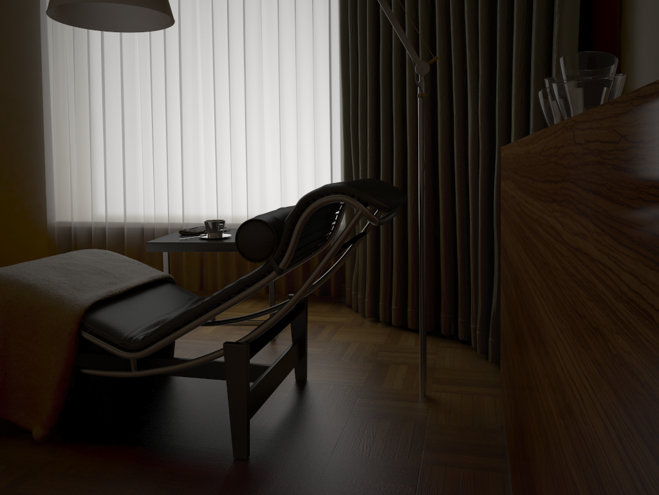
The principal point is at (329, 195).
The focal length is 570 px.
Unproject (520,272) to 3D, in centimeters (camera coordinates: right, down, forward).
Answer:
(37, 15, 110)

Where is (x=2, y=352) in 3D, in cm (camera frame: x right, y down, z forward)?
(-104, 50, 181)

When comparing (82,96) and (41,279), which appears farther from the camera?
(82,96)

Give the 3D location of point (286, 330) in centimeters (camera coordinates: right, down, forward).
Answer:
(-22, 69, 292)

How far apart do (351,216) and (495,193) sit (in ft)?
3.78

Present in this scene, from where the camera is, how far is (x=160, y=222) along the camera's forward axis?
3.73 m

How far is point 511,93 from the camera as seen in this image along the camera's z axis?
2.30 metres

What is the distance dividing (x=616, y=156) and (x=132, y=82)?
371cm

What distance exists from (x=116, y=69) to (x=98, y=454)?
8.92 ft

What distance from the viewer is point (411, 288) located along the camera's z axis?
2.85 meters

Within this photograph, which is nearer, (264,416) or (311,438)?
(311,438)

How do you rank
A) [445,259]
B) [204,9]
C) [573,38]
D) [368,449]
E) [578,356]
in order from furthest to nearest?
1. [204,9]
2. [445,259]
3. [573,38]
4. [368,449]
5. [578,356]

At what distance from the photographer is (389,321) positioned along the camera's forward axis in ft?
9.79

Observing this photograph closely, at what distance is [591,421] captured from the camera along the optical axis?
468 millimetres

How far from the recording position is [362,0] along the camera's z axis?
307 centimetres

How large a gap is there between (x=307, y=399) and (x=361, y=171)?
55.0 inches

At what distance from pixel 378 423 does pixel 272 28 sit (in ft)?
8.07

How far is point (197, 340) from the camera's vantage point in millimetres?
2783

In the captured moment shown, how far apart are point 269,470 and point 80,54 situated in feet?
10.4

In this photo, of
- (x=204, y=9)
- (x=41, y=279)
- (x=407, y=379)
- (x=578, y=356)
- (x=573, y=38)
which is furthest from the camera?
(x=204, y=9)

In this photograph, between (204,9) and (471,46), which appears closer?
(471,46)

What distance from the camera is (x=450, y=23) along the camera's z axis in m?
2.57

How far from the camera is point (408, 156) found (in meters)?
2.81
